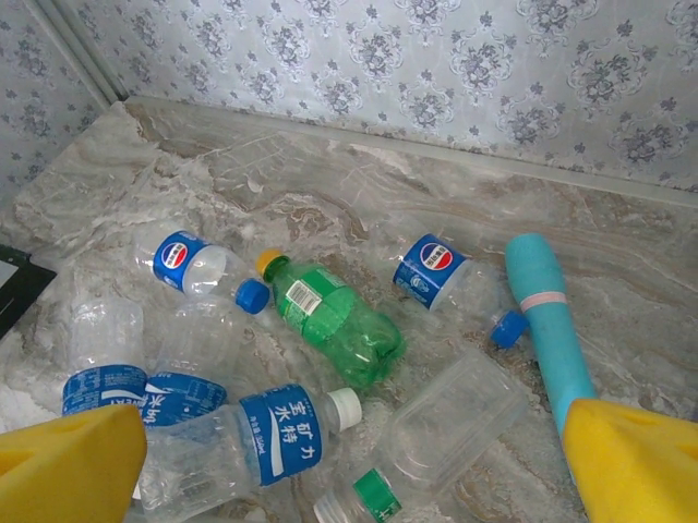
If only the left half of the picture were blacked out, would the teal tube at (545, 316) be mostly blacked out too?
no
Were the green bottle at (333, 320) and the teal tube at (545, 316) swapped, would the camera then see the green bottle at (333, 320) to the right or left of the teal tube at (545, 316)?
right
